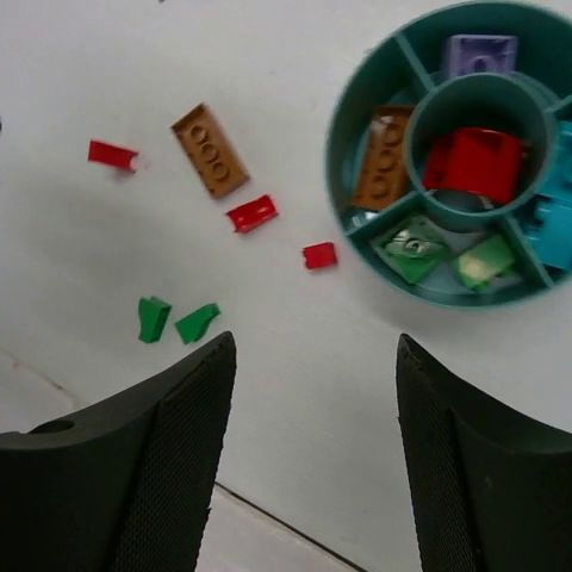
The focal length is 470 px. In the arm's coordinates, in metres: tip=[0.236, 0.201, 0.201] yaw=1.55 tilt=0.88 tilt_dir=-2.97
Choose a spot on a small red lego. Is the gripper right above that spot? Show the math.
Small red lego: pixel (255, 213)
Spot straight below the gripper: (384, 310)
Offset right in the image ~ -0.092 m
Offset up in the image ~ 0.069 m
Image right, in the arm's axes = (cos(yaw), sin(yaw)) = (cos(1.55), sin(1.55)) = (0.021, 1.000)
Image up, in the arm's axes = (-sin(yaw), cos(yaw)) = (-1.000, 0.021)
Move = offset right * image right + offset up * image up = -0.092 * (0.021, 1.000) + 0.069 * (-1.000, 0.021) = (-0.071, -0.091) m
New position = tip + move = (0.236, 0.201) + (-0.071, -0.091) = (0.165, 0.110) m
Distance to move = sqrt((-0.071)**2 + (-0.091)**2) = 0.115 m
Lined up (within 0.02 m)? 0.115 >= 0.02, so no
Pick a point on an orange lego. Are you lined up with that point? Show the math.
Orange lego: pixel (199, 134)
Spot straight below the gripper: (384, 310)
Offset right in the image ~ -0.137 m
Offset up in the image ~ 0.129 m
Image right, in the arm's axes = (cos(yaw), sin(yaw)) = (cos(1.55), sin(1.55)) = (0.021, 1.000)
Image up, in the arm's axes = (-sin(yaw), cos(yaw)) = (-1.000, 0.021)
Move = offset right * image right + offset up * image up = -0.137 * (0.021, 1.000) + 0.129 * (-1.000, 0.021) = (-0.132, -0.134) m
New position = tip + move = (0.236, 0.201) + (-0.132, -0.134) = (0.104, 0.067) m
Distance to move = sqrt((-0.132)**2 + (-0.134)**2) = 0.188 m
Lined up (within 0.02 m)? 0.188 >= 0.02, so no
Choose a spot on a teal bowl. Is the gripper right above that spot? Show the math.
Teal bowl: pixel (565, 80)
Spot straight below the gripper: (384, 310)
Offset right in the image ~ 0.105 m
Offset up in the image ~ 0.131 m
Image right, in the arm's axes = (cos(yaw), sin(yaw)) = (cos(1.55), sin(1.55)) = (0.021, 1.000)
Image up, in the arm's axes = (-sin(yaw), cos(yaw)) = (-1.000, 0.021)
Move = offset right * image right + offset up * image up = 0.105 * (0.021, 1.000) + 0.131 * (-1.000, 0.021) = (-0.129, 0.108) m
New position = tip + move = (0.236, 0.201) + (-0.129, 0.108) = (0.107, 0.309) m
Distance to move = sqrt((-0.129)**2 + 0.108**2) = 0.168 m
Lined up (within 0.02 m)? 0.168 >= 0.02, so no
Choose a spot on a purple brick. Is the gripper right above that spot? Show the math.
Purple brick: pixel (472, 54)
Spot straight below the gripper: (384, 310)
Offset right in the image ~ 0.054 m
Offset up in the image ~ 0.139 m
Image right, in the arm's axes = (cos(yaw), sin(yaw)) = (cos(1.55), sin(1.55)) = (0.021, 1.000)
Image up, in the arm's axes = (-sin(yaw), cos(yaw)) = (-1.000, 0.021)
Move = offset right * image right + offset up * image up = 0.054 * (0.021, 1.000) + 0.139 * (-1.000, 0.021) = (-0.138, 0.057) m
New position = tip + move = (0.236, 0.201) + (-0.138, 0.057) = (0.098, 0.258) m
Distance to move = sqrt((-0.138)**2 + 0.057**2) = 0.149 m
Lined up (within 0.02 m)? 0.149 >= 0.02, so no
